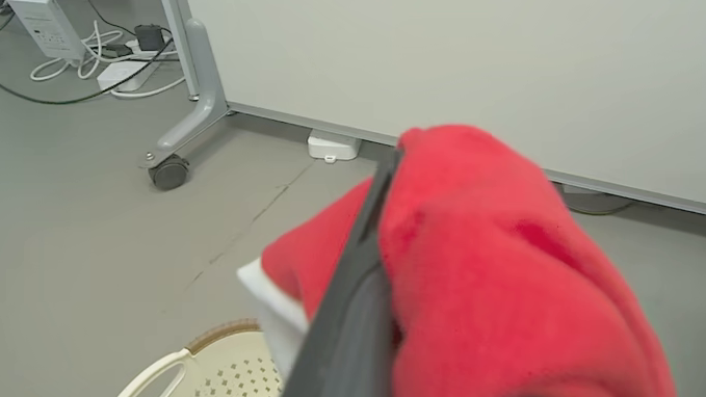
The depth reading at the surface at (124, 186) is 95.6cm.
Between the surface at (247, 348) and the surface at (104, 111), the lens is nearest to the surface at (247, 348).
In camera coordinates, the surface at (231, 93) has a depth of 97.7cm.
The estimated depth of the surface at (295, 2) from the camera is 77.0cm.
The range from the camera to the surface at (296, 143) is 99.9cm.
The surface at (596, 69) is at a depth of 61.2cm.
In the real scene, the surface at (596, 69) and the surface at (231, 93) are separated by 65.6cm, point to point.
